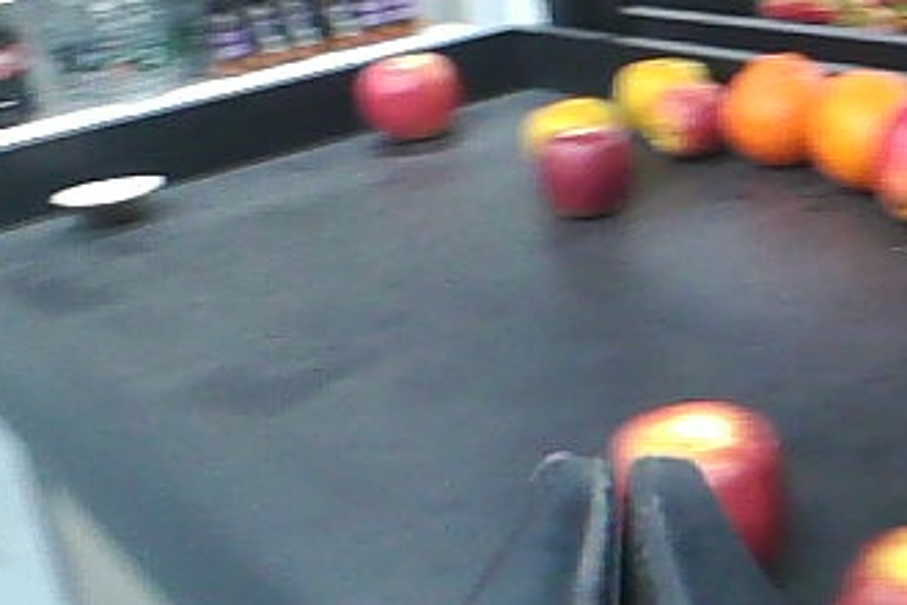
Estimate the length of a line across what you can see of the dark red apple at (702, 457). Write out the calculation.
Actual size: about 7.6 cm
Opposite edges: (630, 420), (781, 499)
Size in the image = sqrt((781 - 630)^2 + (499 - 420)^2) = 170 px
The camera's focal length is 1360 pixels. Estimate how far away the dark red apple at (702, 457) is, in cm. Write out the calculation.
Distance from the camera = focal length * actual size / size in the image = 1360 * 7.6 / 170 = 60.8 cm
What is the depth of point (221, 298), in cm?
101.8
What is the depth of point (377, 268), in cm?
104.0
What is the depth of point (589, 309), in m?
0.919
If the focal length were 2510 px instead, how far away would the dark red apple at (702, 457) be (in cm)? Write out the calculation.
Distance from the camera = focal length * actual size / size in the image = 2510 * 7.6 / 170 = 112.2 cm
